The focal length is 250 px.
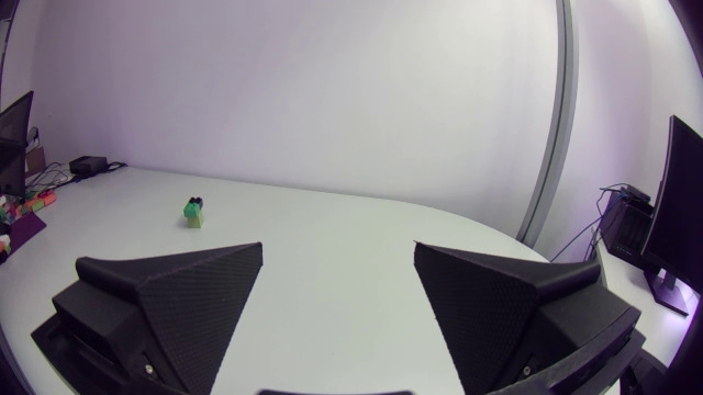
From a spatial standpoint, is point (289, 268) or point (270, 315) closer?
point (270, 315)

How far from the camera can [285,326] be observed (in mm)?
310

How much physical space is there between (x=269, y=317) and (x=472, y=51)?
0.858 m

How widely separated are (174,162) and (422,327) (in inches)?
37.98

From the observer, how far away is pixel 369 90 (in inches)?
27.43

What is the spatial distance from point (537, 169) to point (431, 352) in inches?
32.78

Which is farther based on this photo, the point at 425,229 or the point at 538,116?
the point at 538,116

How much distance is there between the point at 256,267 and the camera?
0.336ft

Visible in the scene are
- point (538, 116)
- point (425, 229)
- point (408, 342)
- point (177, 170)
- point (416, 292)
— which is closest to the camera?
point (408, 342)

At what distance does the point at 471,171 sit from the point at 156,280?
87.3 centimetres

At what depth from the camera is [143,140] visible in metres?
0.783

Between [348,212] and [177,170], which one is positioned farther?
[177,170]

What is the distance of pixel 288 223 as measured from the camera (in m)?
0.587

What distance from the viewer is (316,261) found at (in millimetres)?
466

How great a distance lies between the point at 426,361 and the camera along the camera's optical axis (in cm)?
26.4

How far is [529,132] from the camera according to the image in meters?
0.698

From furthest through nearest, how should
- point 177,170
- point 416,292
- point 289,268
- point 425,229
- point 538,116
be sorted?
point 177,170 > point 538,116 > point 425,229 > point 289,268 > point 416,292

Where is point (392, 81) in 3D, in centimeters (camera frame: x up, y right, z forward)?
(30.4, 14.8, 68.3)

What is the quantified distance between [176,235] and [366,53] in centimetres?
69.3

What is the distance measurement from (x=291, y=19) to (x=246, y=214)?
0.582 m

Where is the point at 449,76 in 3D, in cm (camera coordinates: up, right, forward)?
(33.2, 32.8, 66.3)

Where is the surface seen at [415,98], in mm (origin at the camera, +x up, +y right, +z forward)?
(260, 220, 696)

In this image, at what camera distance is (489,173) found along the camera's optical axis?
2.512 feet
